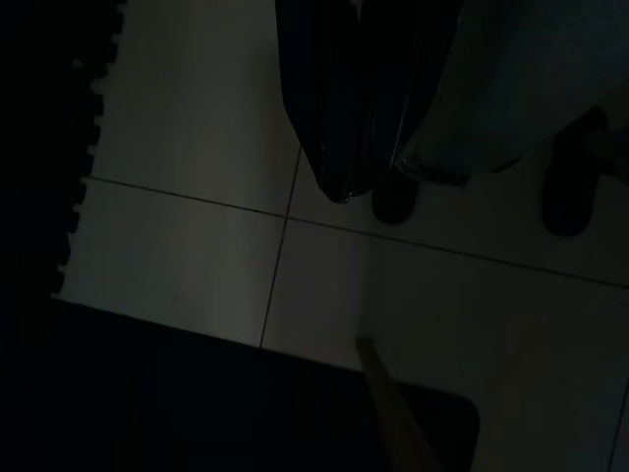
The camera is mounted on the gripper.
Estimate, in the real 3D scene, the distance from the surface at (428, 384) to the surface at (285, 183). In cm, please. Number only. 44.4
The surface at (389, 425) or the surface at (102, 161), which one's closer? surface at (389, 425)
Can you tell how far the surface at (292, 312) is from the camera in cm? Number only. 71.4
